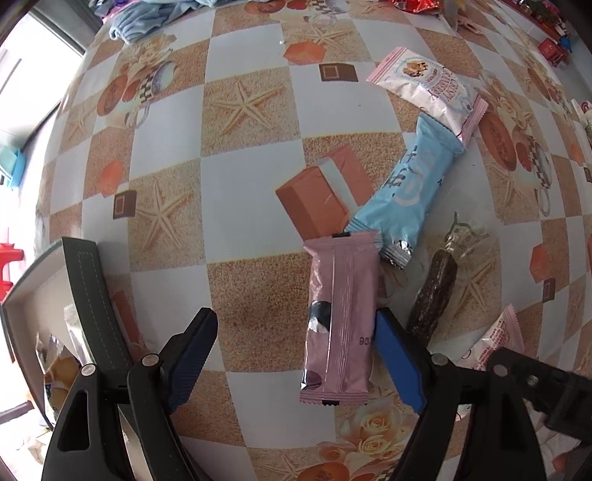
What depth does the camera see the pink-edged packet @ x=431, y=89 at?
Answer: approximately 11.0 centimetres
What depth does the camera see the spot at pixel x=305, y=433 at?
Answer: approximately 11.9 centimetres
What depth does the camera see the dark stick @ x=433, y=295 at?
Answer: approximately 11.5 centimetres
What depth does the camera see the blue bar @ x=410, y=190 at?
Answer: approximately 11.5 centimetres
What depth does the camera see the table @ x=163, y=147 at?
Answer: approximately 13.9 centimetres
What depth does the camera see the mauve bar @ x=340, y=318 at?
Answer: approximately 10.5 centimetres
